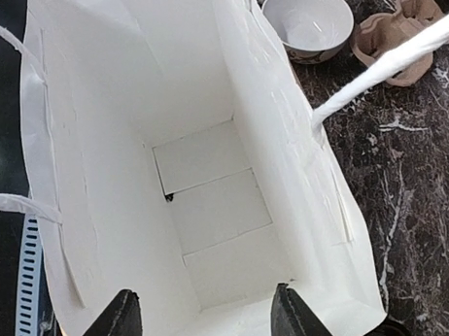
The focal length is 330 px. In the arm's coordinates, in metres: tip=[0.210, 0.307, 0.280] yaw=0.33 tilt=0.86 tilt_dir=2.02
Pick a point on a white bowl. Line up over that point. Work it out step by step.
White bowl: at (307, 20)
Where the gripper would land: (241, 281)
Gap right in the image ≈ 0.107 m
Gap up in the image ≈ 0.325 m
Image right, in the arm's axes = (cos(yaw), sin(yaw)) = (cos(0.33), sin(0.33)) = (0.946, 0.324)
Image up, in the arm's axes = (-sin(yaw), cos(yaw)) = (-0.324, 0.946)
Move = gap right · image right + gap up · image up = 0.107 · (0.946, 0.324) + 0.325 · (-0.324, 0.946) = (-0.004, 0.342) m
Target = tip + move = (0.210, 0.307) + (-0.004, 0.342) = (0.206, 0.649) m
Length of the move = √((-0.004)² + 0.342²) = 0.342 m
Lined up to begin with (within 0.02 m)? 0.342 ≥ 0.02, so no
